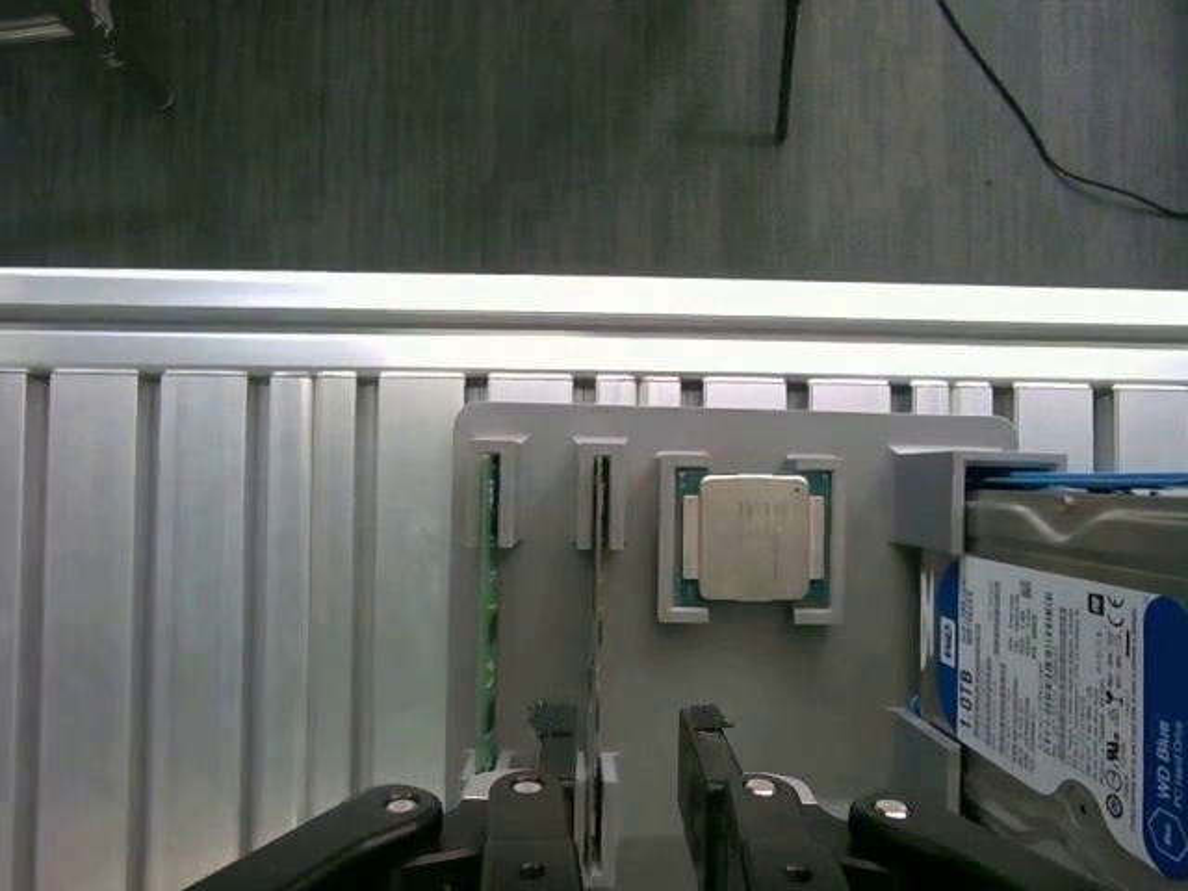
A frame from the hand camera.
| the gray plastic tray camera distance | 262 mm |
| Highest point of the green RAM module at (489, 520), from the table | 33 mm |
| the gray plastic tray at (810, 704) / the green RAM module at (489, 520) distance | 133 mm |
